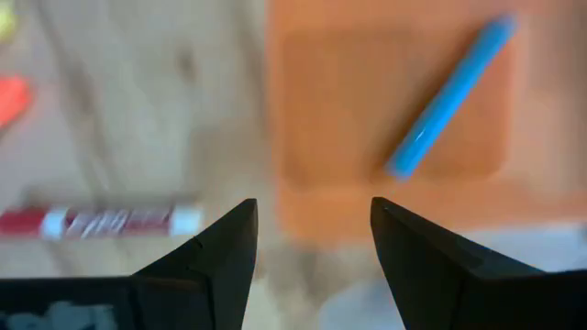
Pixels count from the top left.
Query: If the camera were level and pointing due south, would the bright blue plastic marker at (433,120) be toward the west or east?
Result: West
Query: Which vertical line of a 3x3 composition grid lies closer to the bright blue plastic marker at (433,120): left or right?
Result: Right
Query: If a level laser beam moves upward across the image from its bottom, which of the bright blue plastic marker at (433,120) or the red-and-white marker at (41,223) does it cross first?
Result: The red-and-white marker
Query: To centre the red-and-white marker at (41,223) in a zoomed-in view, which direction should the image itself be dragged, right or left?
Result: Right
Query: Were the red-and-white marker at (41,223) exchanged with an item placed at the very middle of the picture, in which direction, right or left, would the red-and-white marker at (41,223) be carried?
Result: Right
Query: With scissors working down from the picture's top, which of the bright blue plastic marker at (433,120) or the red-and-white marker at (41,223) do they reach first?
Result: The bright blue plastic marker
